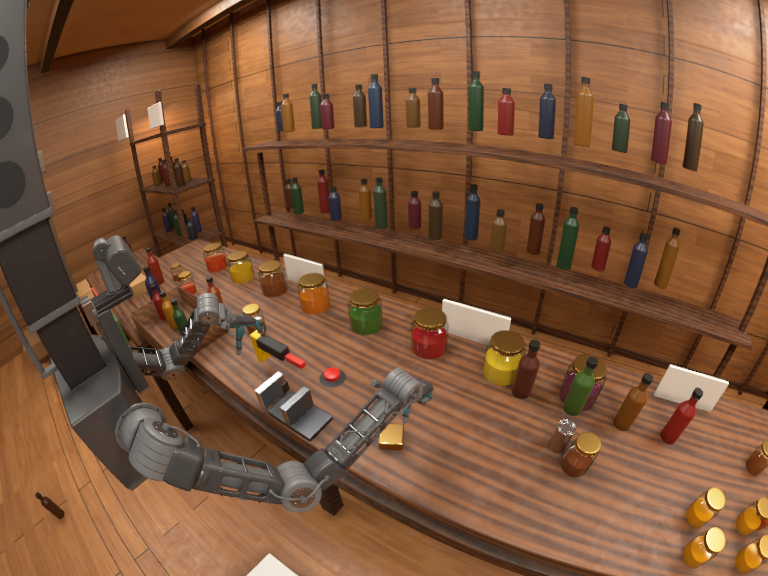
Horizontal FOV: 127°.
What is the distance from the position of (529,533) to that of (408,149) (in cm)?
194.8

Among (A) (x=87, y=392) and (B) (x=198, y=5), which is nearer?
(A) (x=87, y=392)

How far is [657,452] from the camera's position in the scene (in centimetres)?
88.6

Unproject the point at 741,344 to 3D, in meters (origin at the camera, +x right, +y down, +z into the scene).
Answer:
(2.039, 0.322, 1.203)

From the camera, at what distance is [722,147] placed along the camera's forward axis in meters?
1.380

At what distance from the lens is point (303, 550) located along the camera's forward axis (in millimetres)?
1383

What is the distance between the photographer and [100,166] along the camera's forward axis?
3155 millimetres

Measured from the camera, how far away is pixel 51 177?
8.582 feet

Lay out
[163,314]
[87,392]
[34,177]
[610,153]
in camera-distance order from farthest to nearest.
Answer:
[610,153]
[163,314]
[87,392]
[34,177]

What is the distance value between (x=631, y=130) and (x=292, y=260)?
240.5 centimetres

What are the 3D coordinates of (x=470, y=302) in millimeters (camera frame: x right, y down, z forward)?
(803, 135, 3153)

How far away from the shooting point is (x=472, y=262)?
6.968 ft

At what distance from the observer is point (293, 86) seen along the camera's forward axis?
310.4 centimetres

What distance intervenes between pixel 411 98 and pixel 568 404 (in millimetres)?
1874

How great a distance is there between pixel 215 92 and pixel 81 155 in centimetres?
197.5

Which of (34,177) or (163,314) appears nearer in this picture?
(34,177)

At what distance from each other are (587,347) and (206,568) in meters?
3.171

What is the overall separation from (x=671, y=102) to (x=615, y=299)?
1.368m

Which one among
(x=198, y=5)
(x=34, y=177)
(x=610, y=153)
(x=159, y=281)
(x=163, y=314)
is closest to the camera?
(x=34, y=177)

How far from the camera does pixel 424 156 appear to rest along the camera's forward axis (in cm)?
274.4

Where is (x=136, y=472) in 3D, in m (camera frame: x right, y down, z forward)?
(-0.560, 0.417, 0.566)

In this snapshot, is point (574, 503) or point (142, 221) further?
point (142, 221)

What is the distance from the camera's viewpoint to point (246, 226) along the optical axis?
15.223ft
